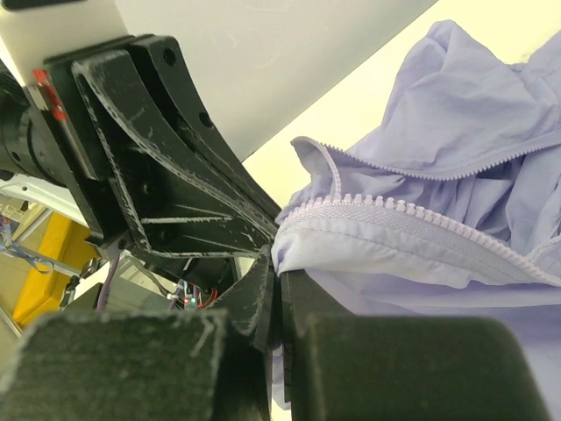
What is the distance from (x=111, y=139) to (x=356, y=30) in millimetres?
640

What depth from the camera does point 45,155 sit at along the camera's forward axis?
0.18 metres

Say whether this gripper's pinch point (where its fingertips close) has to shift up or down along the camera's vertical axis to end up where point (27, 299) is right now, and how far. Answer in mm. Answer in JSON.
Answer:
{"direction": "down", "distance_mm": 557}

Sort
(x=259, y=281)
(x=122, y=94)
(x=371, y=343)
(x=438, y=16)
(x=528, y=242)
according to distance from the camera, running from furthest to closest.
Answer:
(x=438, y=16)
(x=528, y=242)
(x=122, y=94)
(x=259, y=281)
(x=371, y=343)

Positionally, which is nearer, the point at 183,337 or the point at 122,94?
the point at 183,337

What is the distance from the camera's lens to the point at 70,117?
0.14m

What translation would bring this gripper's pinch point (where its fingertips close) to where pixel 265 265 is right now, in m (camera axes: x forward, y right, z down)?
(-0.032, -0.004, 0.000)

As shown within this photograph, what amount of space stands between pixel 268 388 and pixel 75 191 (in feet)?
0.48

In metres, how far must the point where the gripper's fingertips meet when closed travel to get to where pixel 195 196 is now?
0.05

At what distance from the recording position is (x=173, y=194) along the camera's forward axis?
17.6 cm

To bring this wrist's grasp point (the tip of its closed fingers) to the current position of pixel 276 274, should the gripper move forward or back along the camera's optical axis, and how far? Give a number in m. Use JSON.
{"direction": "back", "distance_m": 0.038}

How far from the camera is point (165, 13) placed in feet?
1.87

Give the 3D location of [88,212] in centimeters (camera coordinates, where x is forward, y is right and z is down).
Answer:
(17.1, -9.8, 0.0)

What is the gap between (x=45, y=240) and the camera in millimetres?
2758

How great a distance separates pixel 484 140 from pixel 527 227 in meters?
0.08

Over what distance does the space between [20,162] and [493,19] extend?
0.59 metres

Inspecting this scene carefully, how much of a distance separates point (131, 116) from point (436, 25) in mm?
327

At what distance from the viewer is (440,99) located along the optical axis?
303mm

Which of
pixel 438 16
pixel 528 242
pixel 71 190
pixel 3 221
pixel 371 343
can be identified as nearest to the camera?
pixel 371 343

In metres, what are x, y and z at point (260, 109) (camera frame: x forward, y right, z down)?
(0.721, -0.045, -0.219)

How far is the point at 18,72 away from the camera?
0.13m

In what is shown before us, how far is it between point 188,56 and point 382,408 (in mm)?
689

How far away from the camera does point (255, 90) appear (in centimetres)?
69.2

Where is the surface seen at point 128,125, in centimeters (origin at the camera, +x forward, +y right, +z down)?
(13.9, -6.3, -3.6)

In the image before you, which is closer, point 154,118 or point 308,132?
point 154,118

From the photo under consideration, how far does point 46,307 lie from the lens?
2.19m
